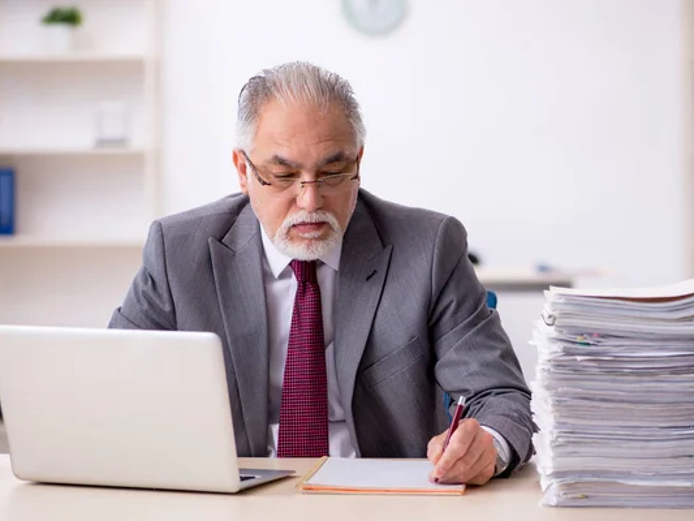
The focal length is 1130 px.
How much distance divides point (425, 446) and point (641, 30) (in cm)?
407

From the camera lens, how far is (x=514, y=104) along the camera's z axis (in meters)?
5.69

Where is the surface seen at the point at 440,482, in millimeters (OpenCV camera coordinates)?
(134, 317, 1613)

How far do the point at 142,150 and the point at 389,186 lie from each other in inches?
49.4

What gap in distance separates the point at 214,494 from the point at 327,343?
623 mm

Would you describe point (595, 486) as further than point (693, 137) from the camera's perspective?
No

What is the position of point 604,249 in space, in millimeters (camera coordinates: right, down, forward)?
(1301, -56, 5708)

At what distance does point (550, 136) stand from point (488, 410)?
3.93 m

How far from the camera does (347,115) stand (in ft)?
6.81

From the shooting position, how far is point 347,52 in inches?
225

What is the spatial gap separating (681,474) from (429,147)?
434cm

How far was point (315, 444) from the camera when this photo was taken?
6.77 feet

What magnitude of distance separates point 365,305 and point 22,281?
4.07 meters

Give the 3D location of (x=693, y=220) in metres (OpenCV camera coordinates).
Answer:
(1.67, -0.19, 5.46)

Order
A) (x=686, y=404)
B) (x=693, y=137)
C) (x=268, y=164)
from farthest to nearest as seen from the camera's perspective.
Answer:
(x=693, y=137), (x=268, y=164), (x=686, y=404)

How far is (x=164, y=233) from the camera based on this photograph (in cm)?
221

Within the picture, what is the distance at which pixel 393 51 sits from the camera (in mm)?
5724

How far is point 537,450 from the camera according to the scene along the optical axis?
5.23 feet

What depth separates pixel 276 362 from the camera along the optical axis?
7.04 feet

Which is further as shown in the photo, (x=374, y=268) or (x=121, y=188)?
(x=121, y=188)

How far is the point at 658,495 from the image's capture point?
4.86ft

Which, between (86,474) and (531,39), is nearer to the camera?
(86,474)

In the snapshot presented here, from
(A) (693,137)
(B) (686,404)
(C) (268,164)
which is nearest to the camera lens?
(B) (686,404)
